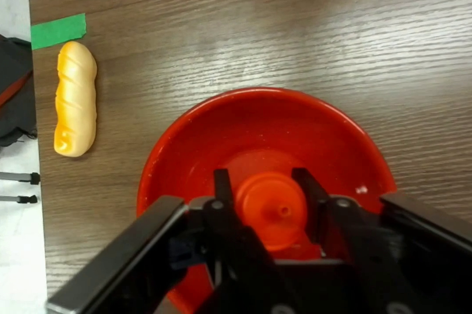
From one end to the other, the bread roll is roughly 0.098 meters.
The estimated depth of the bread roll from the camera is 0.273 meters.
In this photo, of the green tape strip and the red bowl, the more distant one is the green tape strip.
